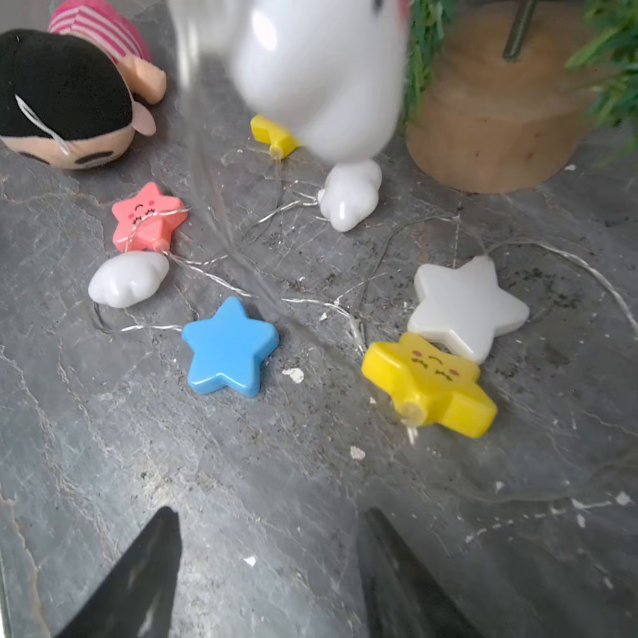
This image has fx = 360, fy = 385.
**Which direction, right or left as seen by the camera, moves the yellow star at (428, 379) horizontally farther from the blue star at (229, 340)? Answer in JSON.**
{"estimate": "right"}

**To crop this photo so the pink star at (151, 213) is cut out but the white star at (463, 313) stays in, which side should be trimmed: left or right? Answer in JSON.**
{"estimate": "left"}

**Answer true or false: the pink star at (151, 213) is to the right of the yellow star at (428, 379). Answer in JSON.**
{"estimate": "false"}

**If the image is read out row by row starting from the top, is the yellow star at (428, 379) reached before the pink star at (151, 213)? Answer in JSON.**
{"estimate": "no"}

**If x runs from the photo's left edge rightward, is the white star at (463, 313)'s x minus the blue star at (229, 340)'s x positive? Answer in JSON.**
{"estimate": "yes"}

